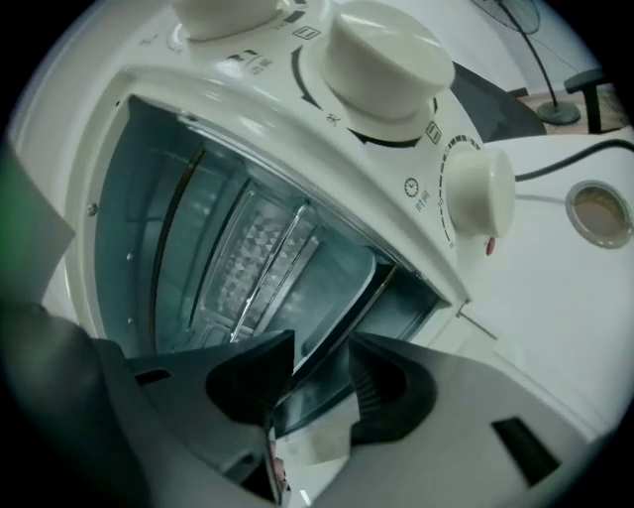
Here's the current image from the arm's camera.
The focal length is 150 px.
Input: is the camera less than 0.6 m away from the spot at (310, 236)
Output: yes
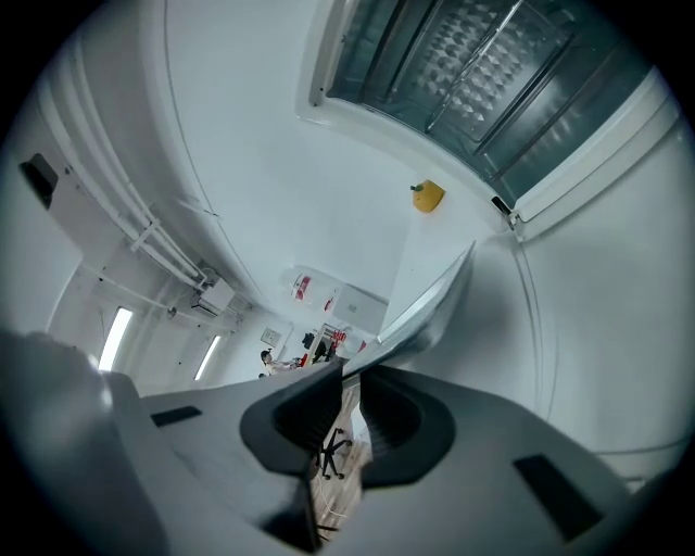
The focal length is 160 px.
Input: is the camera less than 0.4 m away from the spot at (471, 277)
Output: yes
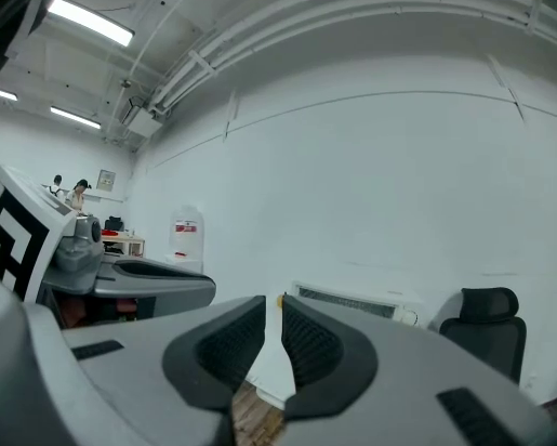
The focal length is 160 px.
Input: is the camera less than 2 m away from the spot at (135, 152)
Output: no
